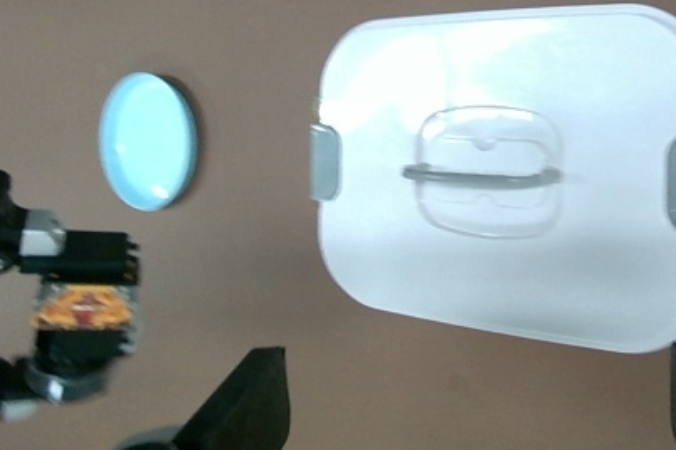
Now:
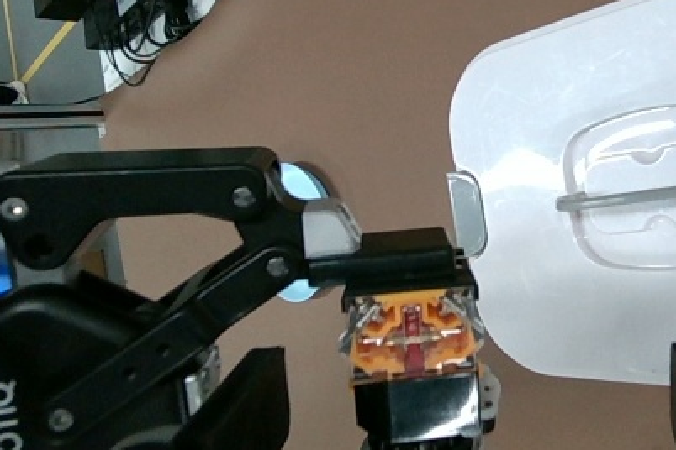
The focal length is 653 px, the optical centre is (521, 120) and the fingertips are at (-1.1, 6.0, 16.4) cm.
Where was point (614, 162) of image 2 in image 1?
[458, 143]
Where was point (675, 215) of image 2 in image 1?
[496, 196]
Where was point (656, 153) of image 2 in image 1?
[492, 144]
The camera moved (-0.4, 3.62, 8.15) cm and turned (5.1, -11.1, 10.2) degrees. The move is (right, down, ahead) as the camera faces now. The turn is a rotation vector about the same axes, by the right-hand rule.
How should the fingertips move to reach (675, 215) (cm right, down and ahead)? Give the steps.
Match in image 1: (496, 196)
Lens distortion: small
Corrected for the turn = (496, 196) rotated by (-5.1, 11.1, -10.2) degrees = (643, 249)
Disparity in y = 249 − 215 = 34 px
Pixels from centre = 249 − 120 = 129 px
Depth = (focal length × move down − pixels from centre × move ahead) ÷ disparity = (653 × 3.62 − 129 × 8.15) ÷ 34 = (2363.86 − 1051.35) ÷ 34 = 1312.51 ÷ 34 = 38.6 cm
Right of the camera = (x − centre x) × depth ÷ focal length = (675 − 521) × 38.6 ÷ 653 = 9.1 cm
Down from the camera = (y − centre y) × depth ÷ focal length = (215 − 120) × 38.6 ÷ 653 = 5.6 cm
From the fingertips = (right, down, depth) − fingertips = (9.1, 5.6, 38.6) − (-1.1, 6.0, 16.4) = (10.2, -0.4, 22.2) cm
Between the fingers? no
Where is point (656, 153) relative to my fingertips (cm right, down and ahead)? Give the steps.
Match in image 1: (492, 144)
Lens distortion: small
Corrected for the turn = (492, 144) rotated by (-5.1, 11.1, -10.2) degrees = (629, 196)
Disparity in y = 196 − 153 = 43 px
Pixels from centre = 196 − 120 = 76 px
Depth = (focal length × move down − pixels from centre × move ahead) ÷ disparity = (653 × 3.62 − 76 × 8.15) ÷ 43 = (2363.86 − 619.4) ÷ 43 = 1744.46 ÷ 43 = 40.6 cm
Right of the camera = (x − centre x) × depth ÷ focal length = (656 − 521) × 40.6 ÷ 653 = 8.4 cm
Down from the camera = (y − centre y) × depth ÷ focal length = (153 − 120) × 40.6 ÷ 653 = 2.1 cm
From the fingertips = (right, down, depth) − fingertips = (8.4, 2.1, 40.6) − (-1.1, 6.0, 16.4) = (9.5, -3.9, 24.2) cm
Between the fingers? no
